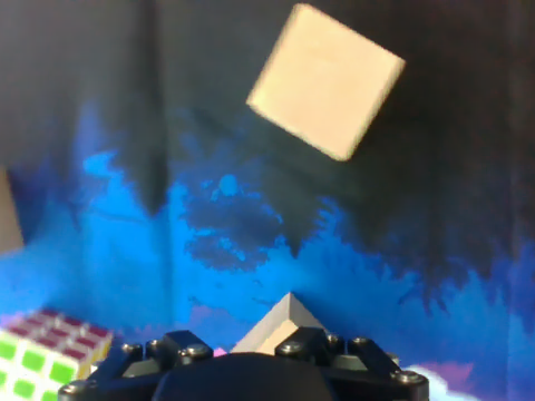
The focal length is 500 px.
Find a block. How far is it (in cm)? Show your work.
Position in the image: (330, 74)
Edges: (272, 53), (376, 113)
Size in the image = sqrt((376 - 272)^2 + (113 - 53)^2) = 120 px
Actual size: about 6.3 cm
Depth = focal length * actual size / size in the image = 500 * 6.3 / 120 = 26.2 cm
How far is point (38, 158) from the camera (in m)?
0.34
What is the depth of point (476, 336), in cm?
32.4
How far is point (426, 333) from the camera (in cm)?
32.7
